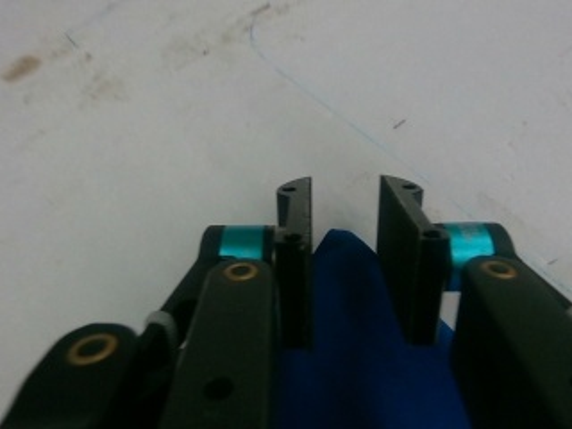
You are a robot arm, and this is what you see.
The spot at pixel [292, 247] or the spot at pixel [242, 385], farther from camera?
the spot at pixel [292, 247]
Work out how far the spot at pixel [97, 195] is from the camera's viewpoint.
about 5.4 inches
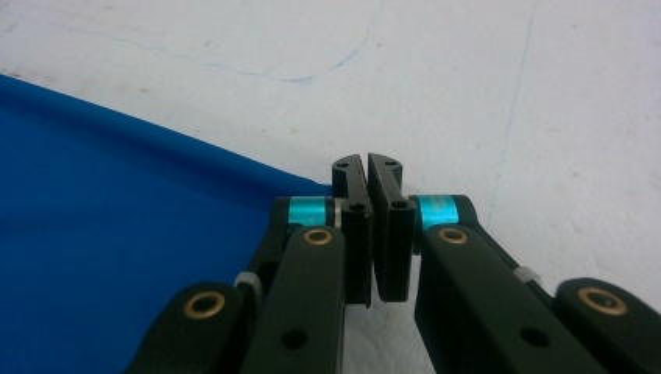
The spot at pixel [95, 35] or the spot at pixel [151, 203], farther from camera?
the spot at pixel [95, 35]
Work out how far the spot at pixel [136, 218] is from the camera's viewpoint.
about 4.9 inches
